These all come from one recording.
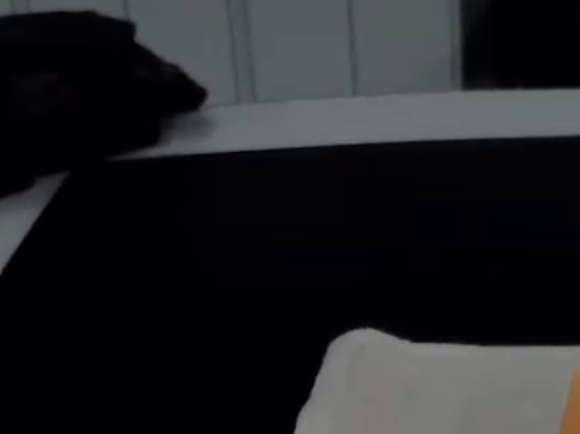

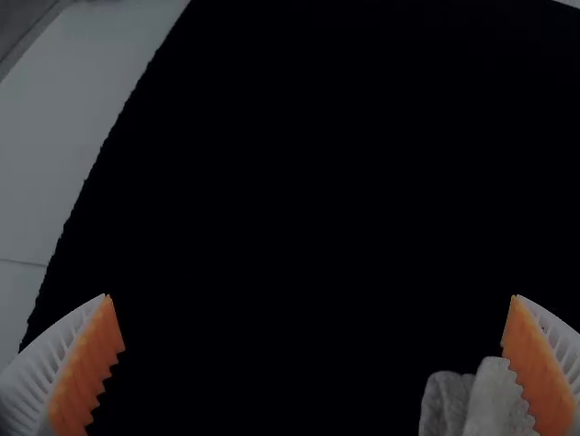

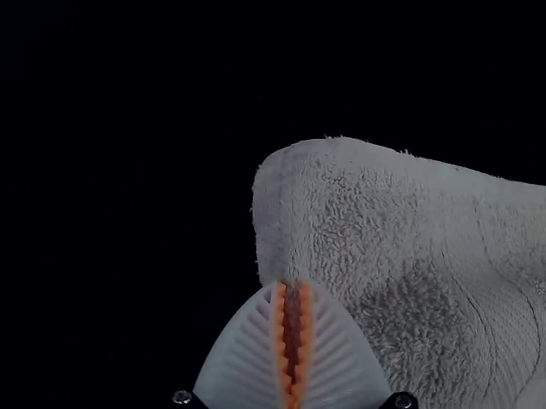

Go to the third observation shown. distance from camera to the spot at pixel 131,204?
Roughly 0.6 feet.
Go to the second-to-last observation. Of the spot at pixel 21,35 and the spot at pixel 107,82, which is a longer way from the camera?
The spot at pixel 21,35 sits farther back.
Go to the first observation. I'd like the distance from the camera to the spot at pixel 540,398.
I'd say 1.4 feet.
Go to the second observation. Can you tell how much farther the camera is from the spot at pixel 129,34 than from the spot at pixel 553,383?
1.4 feet more distance.
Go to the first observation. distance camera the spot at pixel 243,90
Roughly 11.8 feet.
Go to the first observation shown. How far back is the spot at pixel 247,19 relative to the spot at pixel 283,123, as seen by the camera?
I'd say 8.0 feet.
